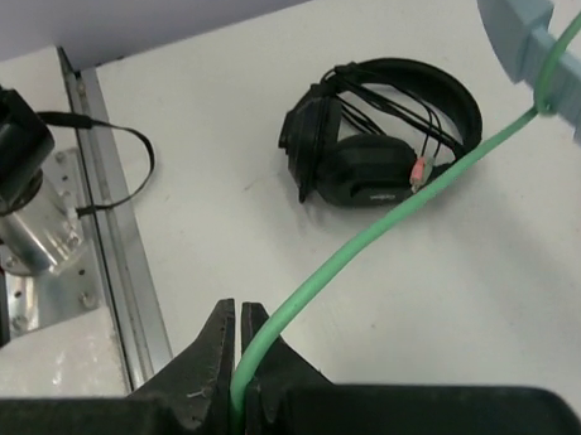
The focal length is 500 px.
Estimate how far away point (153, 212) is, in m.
0.491
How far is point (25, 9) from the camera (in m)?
0.593
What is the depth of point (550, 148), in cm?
47.8
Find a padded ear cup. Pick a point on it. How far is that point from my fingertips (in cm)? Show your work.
Where the fingertips would meet: pixel (234, 302), depth ~ 14.9 cm
Padded ear cup: pixel (365, 170), depth ~ 41.2 cm
Ahead = object depth - fingertip depth = 41.2 - 14.9 = 26.3 cm
Right of the fingertips ~ 10.5 cm
Down from the fingertips ~ -6.8 cm
Total distance = sqrt(ahead**2 + right**2 + down**2) = sqrt(26.3**2 + 10.5**2 + (-6.8)**2) = 29.1 cm
